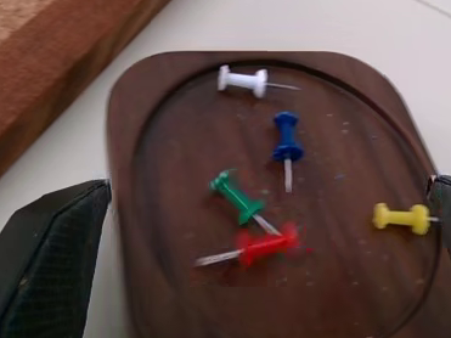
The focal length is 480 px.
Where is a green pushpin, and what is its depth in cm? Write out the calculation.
Location: (248, 208)
Opposite edges: (220, 174), (265, 230)
Size in pixels = √((265 − 220)² + (230 − 174)²) = 72 px
Physical size ≈ 1.9 cm
Depth = focal length × physical size ÷ size in pixels = 480 × 1.9 ÷ 72 = 12.7 cm
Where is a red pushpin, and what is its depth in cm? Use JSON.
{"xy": [251, 248], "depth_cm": 12.0}
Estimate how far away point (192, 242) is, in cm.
11.8
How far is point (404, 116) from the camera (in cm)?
15.8
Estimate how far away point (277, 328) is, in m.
0.112
